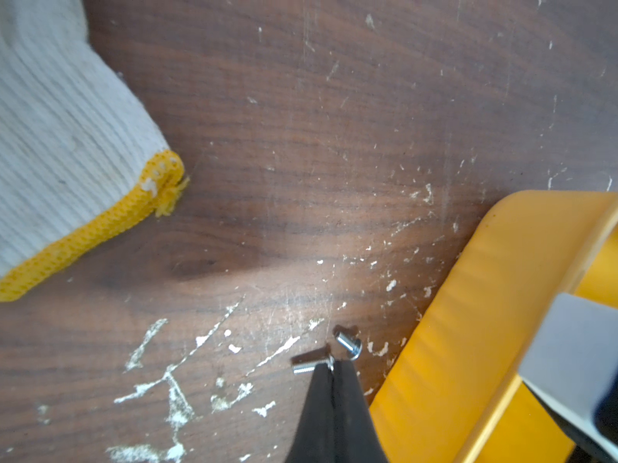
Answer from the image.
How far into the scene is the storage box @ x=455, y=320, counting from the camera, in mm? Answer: around 141 millimetres
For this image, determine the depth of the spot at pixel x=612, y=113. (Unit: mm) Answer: around 191 millimetres
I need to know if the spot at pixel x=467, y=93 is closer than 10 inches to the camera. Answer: yes
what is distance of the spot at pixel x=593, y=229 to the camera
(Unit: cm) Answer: around 10.2 centimetres
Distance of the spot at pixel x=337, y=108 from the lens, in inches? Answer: around 4.7 inches
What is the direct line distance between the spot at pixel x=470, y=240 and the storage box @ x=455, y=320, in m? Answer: around 0.051 metres
